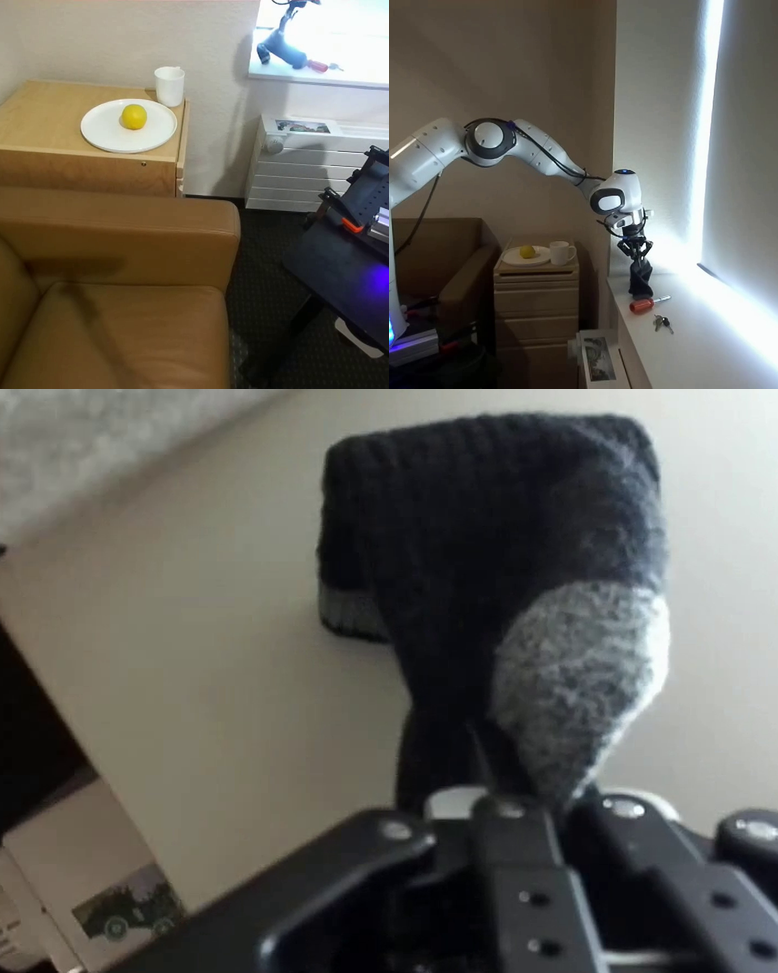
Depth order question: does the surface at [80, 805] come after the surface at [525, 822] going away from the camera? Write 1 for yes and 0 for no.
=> 1
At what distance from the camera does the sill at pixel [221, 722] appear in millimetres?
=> The sill at pixel [221, 722] sits 242 mm from the camera.
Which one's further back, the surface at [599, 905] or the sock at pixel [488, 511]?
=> Depth comparison of the surface at [599, 905] and the sock at pixel [488, 511]: the farther is the sock at pixel [488, 511].
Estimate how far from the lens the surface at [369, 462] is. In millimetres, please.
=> The z-distance from the camera to the surface at [369, 462] is 171 mm.
